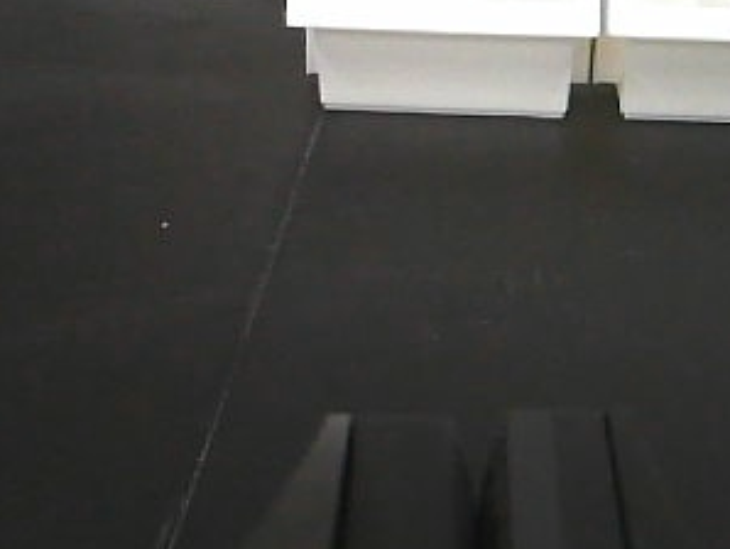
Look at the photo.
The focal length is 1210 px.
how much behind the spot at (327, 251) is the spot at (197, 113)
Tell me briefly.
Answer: The depth of the spot at (197, 113) exceeds that of the spot at (327, 251) by 12.3 centimetres.
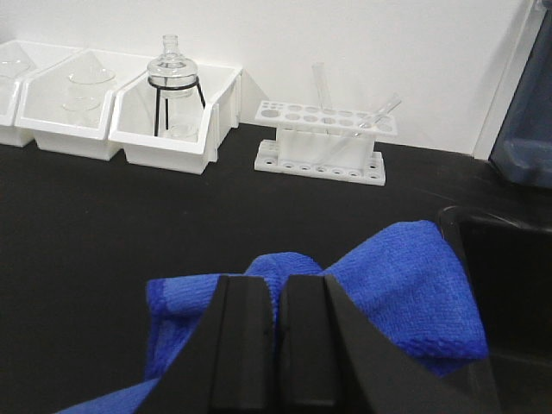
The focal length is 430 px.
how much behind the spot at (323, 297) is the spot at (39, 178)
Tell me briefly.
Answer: The depth of the spot at (39, 178) exceeds that of the spot at (323, 297) by 55.7 centimetres.
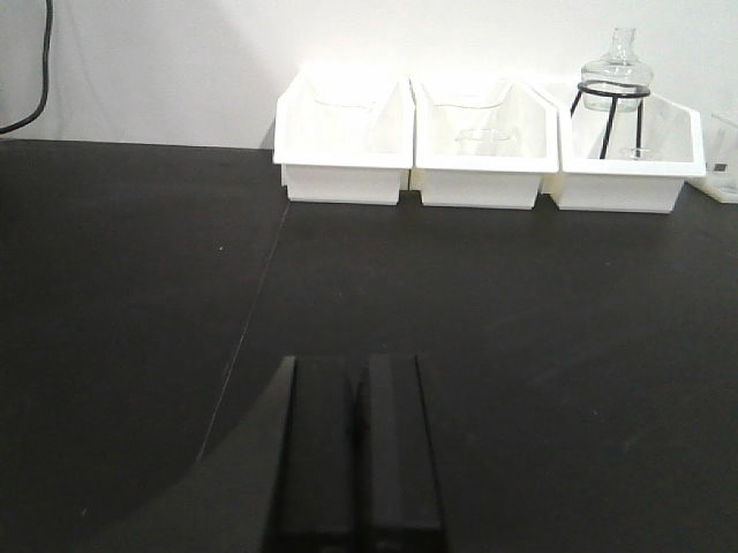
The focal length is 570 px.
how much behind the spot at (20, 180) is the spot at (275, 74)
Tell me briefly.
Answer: The depth of the spot at (275, 74) exceeds that of the spot at (20, 180) by 10.8 centimetres.
